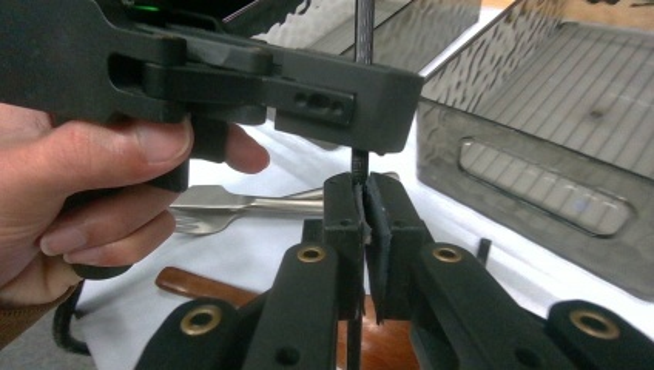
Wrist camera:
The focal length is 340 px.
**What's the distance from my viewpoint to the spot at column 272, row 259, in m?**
0.229 m or so.

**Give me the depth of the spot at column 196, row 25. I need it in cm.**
The spot at column 196, row 25 sits about 11.7 cm away.

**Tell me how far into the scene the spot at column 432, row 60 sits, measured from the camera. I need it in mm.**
About 340 mm.

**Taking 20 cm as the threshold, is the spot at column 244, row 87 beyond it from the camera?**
No.

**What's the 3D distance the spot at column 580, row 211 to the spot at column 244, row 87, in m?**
Approximately 0.174 m.

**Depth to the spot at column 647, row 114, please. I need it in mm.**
245 mm from the camera.

